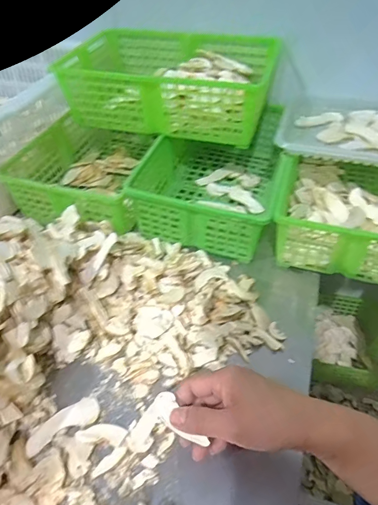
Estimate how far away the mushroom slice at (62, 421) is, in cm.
40.8
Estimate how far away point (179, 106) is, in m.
0.61
